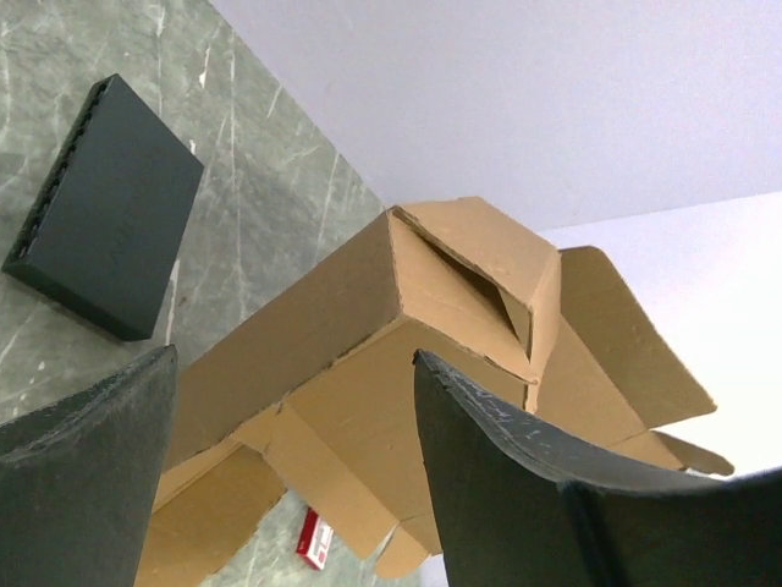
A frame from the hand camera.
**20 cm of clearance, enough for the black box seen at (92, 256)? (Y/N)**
Y.

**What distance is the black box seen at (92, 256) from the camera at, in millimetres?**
330

